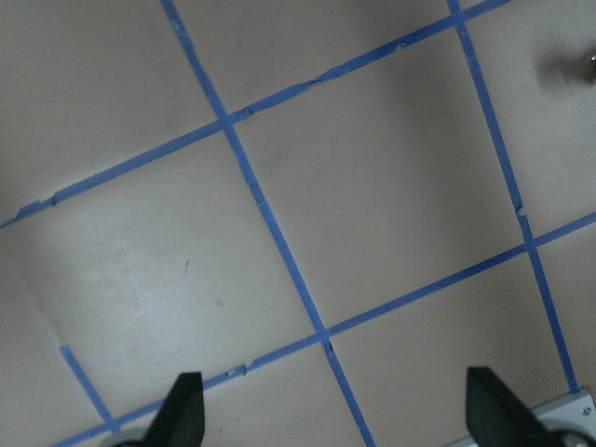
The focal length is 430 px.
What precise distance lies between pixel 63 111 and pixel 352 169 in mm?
274

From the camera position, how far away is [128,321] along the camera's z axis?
17.41 inches

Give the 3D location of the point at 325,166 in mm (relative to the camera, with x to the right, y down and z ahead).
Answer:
(25, -56, 424)

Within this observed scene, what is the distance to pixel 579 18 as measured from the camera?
0.412m

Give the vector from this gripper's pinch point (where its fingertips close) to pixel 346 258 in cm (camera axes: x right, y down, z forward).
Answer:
(3.6, -2.2, 28.5)

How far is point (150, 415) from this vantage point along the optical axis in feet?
1.530

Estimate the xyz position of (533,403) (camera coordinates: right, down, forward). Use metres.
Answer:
(0.270, 0.209, 0.499)

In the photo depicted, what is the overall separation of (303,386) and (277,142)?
264mm

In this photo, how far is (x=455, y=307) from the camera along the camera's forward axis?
18.36 inches

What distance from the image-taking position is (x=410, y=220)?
1.449 ft

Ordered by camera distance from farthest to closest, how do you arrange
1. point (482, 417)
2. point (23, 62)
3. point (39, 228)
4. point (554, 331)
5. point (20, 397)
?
1. point (554, 331)
2. point (20, 397)
3. point (39, 228)
4. point (23, 62)
5. point (482, 417)

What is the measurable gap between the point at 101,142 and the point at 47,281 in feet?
0.491

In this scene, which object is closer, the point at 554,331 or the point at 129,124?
the point at 129,124

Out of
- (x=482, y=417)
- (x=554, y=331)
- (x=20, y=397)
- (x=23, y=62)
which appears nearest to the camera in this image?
(x=482, y=417)

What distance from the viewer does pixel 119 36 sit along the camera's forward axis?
15.19 inches

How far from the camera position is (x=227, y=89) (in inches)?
15.84

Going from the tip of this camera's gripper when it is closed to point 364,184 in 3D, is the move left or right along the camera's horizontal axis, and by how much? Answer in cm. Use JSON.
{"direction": "right", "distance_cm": 5.2}

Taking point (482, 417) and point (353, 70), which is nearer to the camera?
point (482, 417)

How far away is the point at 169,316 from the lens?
44.4 cm

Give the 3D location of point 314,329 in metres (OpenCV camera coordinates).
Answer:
(0.015, 0.112, 0.459)

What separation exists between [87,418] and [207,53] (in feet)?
1.302

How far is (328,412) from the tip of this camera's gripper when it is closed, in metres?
0.356

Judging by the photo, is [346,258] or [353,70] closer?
[353,70]

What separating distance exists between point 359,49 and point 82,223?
1.023 feet

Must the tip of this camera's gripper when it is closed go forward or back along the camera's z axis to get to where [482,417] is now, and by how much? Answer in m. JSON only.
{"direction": "back", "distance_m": 0.028}

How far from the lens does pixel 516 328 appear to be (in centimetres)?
47.7

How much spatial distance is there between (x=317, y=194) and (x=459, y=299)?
19.3cm
